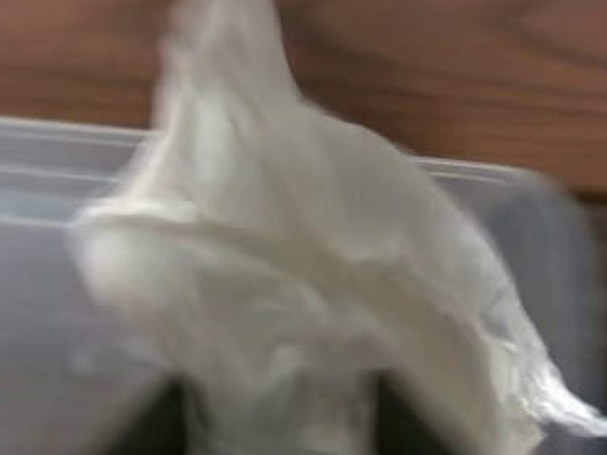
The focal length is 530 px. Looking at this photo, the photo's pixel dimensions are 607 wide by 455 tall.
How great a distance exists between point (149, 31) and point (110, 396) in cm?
18.6

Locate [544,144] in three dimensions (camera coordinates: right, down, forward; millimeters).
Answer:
(117, -41, 265)

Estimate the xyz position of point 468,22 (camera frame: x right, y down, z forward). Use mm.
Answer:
(87, -109, 283)

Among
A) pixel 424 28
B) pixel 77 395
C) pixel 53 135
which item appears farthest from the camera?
pixel 424 28

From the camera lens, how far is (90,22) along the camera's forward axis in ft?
0.92

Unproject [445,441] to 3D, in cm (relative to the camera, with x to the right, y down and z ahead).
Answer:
(1.8, 2.7, 6.8)

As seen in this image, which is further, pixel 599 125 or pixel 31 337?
pixel 599 125

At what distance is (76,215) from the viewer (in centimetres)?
24.3

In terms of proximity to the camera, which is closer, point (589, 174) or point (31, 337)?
point (31, 337)

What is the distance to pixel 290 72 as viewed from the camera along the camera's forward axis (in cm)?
27.3

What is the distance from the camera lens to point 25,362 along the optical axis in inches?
8.96

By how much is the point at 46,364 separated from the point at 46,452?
1.41 inches

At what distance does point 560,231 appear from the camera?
0.828 ft

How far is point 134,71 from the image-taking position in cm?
27.2

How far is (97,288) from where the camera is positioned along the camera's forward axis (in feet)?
0.78

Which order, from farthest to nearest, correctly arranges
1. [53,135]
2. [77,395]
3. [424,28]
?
[424,28] → [53,135] → [77,395]

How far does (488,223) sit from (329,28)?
12.9cm

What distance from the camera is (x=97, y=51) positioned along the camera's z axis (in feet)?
0.90

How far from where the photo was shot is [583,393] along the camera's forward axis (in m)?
0.23

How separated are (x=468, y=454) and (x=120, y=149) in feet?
0.76

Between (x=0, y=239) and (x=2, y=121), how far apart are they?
0.07 metres

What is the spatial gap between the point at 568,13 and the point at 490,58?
5.2 cm
